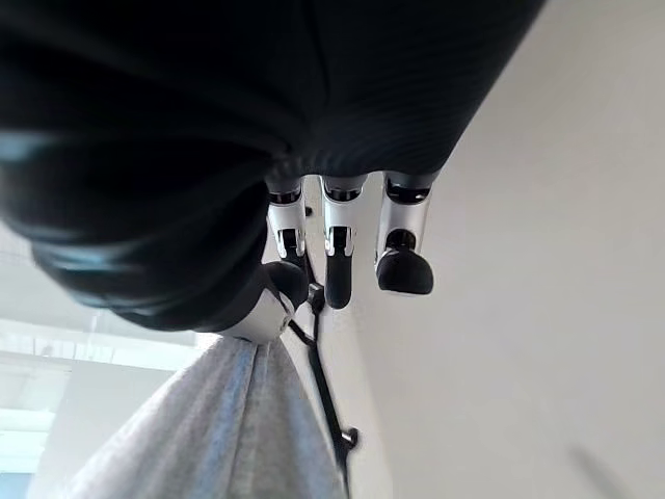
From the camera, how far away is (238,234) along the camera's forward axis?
6.7 cm

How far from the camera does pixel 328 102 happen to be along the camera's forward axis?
0.234 feet

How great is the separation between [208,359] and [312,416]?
28mm

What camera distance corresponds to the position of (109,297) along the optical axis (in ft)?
0.20

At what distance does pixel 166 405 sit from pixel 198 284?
25 mm

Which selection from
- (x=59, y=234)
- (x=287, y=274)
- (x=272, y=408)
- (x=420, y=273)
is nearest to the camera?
(x=59, y=234)

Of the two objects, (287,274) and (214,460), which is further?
(287,274)

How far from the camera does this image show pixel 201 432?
0.06m

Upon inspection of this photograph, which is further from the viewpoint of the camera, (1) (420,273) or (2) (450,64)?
(1) (420,273)

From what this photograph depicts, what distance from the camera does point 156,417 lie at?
0.206 ft

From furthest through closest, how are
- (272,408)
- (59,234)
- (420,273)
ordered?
(420,273), (272,408), (59,234)

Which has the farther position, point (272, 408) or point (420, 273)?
point (420, 273)

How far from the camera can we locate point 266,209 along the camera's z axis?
2.99 inches

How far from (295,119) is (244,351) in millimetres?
55

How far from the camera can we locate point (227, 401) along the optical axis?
68 millimetres

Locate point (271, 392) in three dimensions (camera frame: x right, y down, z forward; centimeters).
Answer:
(-1.0, 2.9, 7.4)

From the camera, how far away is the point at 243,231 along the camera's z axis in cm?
6.9

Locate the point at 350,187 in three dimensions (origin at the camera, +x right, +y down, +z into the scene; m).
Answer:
(0.014, -0.033, 0.139)

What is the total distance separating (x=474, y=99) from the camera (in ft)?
0.24

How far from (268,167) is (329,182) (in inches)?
2.76

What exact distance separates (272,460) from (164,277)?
4.1 centimetres

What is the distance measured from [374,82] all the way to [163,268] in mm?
55

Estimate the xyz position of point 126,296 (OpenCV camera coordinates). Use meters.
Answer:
(-0.036, 0.006, 0.062)
